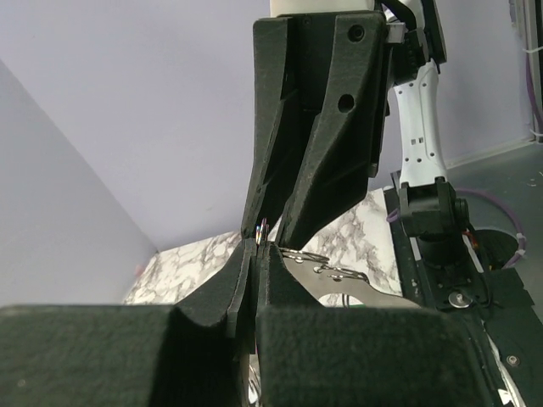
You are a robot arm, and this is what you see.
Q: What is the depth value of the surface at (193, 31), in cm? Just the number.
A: 68.0
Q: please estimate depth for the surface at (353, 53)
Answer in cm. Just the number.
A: 15.9
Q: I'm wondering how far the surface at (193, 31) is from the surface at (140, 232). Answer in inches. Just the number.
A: 24.1
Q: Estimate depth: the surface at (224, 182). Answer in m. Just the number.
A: 0.882
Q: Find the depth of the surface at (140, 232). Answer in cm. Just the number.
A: 102.6
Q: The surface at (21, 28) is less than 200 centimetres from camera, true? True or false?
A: True.
